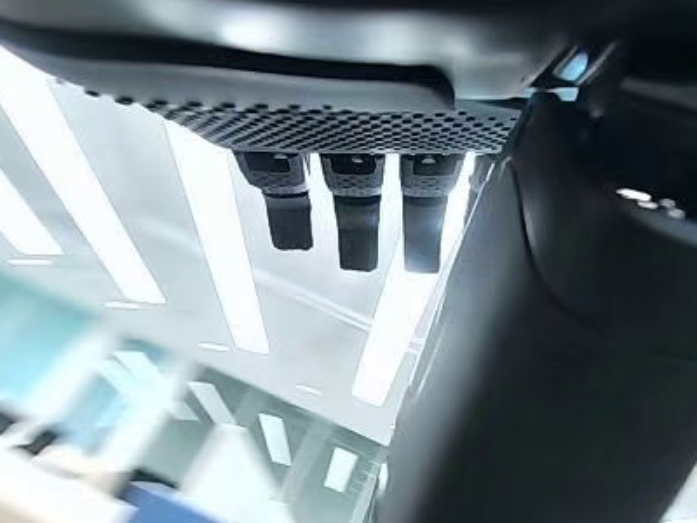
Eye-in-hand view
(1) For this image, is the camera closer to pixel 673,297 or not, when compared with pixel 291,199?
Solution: yes
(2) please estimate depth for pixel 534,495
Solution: 6.3 centimeters
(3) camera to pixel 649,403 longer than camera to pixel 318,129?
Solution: no
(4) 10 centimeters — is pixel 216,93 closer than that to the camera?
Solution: yes
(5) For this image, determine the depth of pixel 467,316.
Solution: 6.4 centimeters
